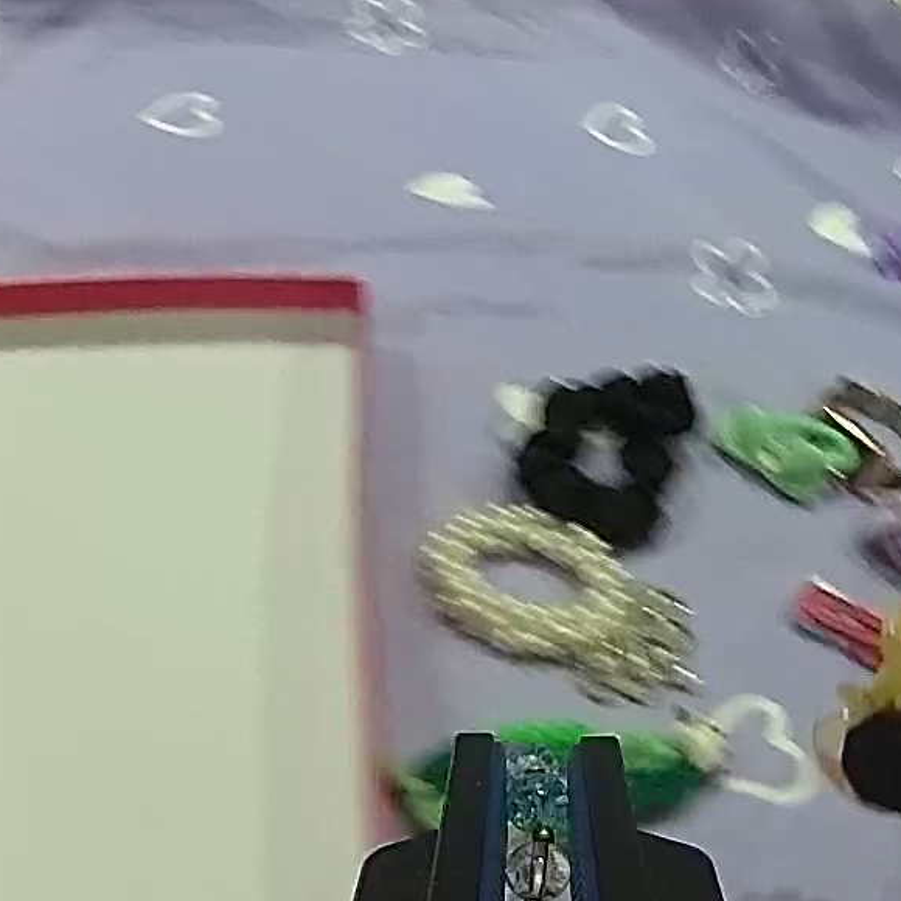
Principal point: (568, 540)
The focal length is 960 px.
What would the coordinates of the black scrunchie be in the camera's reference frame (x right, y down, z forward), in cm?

(4.1, -4.0, 33.2)

